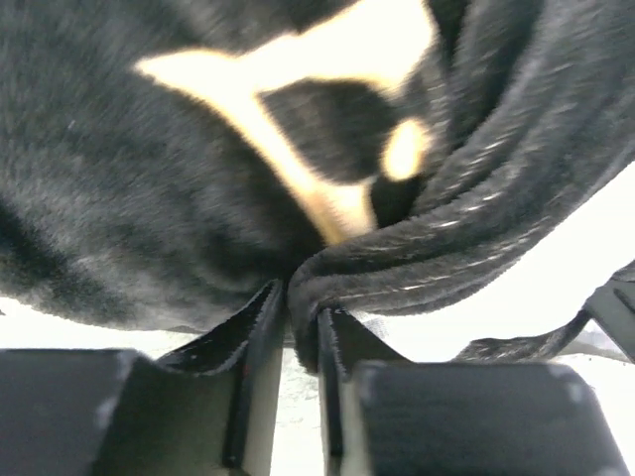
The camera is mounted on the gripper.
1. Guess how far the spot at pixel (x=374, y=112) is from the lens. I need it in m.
Its depth is about 0.111m.
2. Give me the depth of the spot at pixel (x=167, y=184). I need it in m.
About 0.118m.
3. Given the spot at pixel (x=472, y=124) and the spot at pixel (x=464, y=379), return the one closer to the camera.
The closer one is the spot at pixel (x=464, y=379).
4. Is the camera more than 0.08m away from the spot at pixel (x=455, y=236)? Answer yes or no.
Yes.
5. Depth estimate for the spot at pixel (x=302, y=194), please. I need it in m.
Somewhere near 0.125m.
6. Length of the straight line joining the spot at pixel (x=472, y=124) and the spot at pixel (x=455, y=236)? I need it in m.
Best guess: 0.035m.
